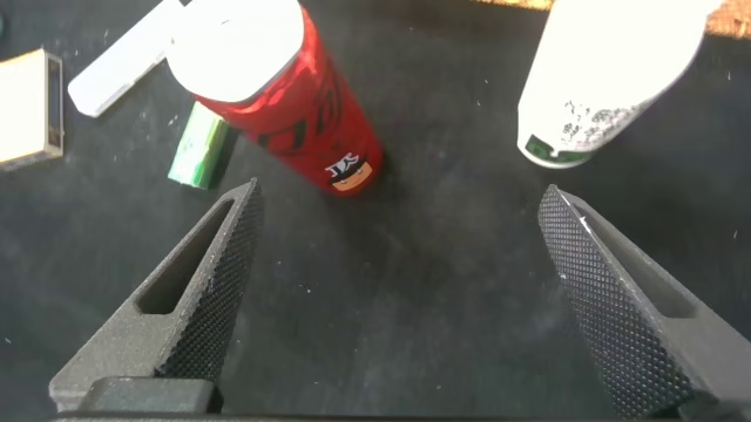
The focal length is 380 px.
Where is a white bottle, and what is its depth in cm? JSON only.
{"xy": [618, 45], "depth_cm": 14.2}
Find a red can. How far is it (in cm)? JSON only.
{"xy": [300, 117], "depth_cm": 15.7}
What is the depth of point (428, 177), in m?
0.257
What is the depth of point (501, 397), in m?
0.221
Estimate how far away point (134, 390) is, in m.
0.063
